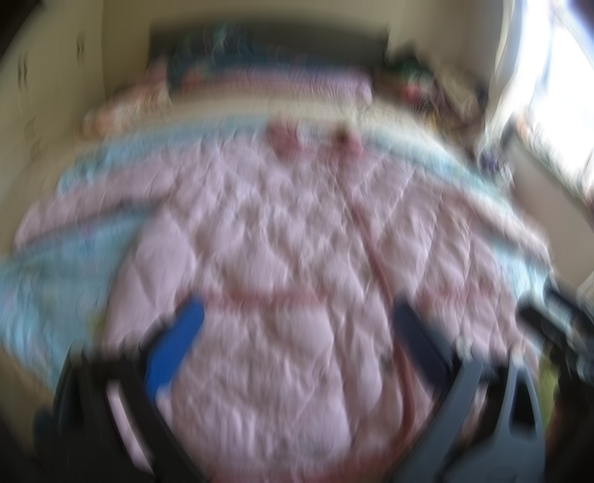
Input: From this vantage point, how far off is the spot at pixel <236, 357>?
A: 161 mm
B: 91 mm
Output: A
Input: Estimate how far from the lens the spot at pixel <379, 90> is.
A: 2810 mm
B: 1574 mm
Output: B
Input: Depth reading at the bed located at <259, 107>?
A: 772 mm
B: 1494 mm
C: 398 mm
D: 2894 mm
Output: A
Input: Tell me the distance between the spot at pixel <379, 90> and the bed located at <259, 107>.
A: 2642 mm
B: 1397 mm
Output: B
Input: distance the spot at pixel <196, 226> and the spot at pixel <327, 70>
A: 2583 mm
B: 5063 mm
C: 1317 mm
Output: C
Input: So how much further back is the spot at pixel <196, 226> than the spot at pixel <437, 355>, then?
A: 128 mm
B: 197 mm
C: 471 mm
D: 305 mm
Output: B
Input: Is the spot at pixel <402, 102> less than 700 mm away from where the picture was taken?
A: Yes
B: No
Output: B
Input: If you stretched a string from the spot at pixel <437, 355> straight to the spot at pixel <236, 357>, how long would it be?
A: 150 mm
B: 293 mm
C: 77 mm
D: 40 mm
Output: A
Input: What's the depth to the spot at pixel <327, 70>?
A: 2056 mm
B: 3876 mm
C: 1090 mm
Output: C
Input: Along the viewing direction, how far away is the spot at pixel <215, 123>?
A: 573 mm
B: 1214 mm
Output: A
